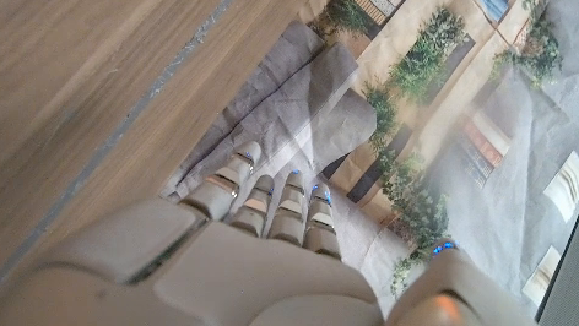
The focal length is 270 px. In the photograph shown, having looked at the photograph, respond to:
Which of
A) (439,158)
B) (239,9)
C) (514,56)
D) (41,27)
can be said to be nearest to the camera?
(41,27)

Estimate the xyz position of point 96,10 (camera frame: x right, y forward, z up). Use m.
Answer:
(-0.106, 0.163, 0.078)

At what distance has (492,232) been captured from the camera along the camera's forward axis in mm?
586

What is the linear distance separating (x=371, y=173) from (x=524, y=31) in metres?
0.529

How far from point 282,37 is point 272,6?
15.3 cm

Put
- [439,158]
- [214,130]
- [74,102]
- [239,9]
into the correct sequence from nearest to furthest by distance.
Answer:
[74,102], [239,9], [214,130], [439,158]

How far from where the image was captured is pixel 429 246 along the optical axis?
553mm

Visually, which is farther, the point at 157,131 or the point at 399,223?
the point at 399,223

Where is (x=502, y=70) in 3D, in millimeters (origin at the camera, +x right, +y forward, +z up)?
(505, 624, 202)

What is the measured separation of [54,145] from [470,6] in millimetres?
804

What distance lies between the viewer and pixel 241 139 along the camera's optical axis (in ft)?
1.721

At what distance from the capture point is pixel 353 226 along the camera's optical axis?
0.565 metres

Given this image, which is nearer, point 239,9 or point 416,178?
point 239,9

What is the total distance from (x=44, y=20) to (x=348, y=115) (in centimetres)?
48.1

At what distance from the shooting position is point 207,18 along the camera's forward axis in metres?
0.272

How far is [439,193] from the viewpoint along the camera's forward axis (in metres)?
0.563

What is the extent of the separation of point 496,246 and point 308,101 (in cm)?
52.0

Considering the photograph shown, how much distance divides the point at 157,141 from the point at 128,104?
0.106m

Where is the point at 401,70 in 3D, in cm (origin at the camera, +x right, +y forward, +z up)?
(24.2, 58.0, 18.3)

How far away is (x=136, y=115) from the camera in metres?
0.268

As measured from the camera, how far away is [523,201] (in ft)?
1.986

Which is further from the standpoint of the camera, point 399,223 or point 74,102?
point 399,223

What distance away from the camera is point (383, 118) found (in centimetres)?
55.4
